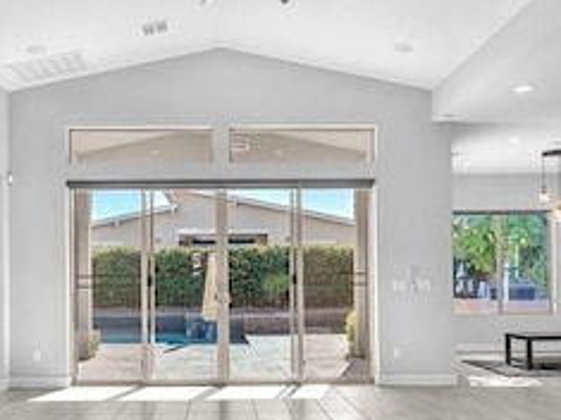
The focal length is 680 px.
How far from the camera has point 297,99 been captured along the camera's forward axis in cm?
786

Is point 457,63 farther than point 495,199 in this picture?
No

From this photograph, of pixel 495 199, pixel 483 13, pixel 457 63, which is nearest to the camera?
pixel 483 13

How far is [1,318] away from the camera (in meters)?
7.09

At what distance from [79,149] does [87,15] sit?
6.40 feet

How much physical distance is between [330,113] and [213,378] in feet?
10.9

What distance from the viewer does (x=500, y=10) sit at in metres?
5.86

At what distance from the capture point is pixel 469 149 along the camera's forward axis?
966cm

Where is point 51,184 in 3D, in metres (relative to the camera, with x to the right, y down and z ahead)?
(-2.59, -0.26, 7.47)

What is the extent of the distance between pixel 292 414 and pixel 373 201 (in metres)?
2.90

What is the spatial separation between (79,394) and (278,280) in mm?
2585

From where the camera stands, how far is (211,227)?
308 inches

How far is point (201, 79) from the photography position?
778cm

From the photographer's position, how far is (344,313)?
26.2 ft

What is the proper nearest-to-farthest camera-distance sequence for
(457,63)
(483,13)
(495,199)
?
1. (483,13)
2. (457,63)
3. (495,199)

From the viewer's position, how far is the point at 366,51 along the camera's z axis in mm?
7154

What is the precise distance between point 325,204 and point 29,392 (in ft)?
12.9

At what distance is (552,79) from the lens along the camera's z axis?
6.50m

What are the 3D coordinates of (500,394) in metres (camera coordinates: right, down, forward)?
(2.23, 1.92, 7.03)

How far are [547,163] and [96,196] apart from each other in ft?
23.4

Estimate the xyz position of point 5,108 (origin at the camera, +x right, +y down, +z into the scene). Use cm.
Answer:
(-307, -111, 744)

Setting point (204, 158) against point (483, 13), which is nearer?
point (483, 13)

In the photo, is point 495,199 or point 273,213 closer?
point 273,213
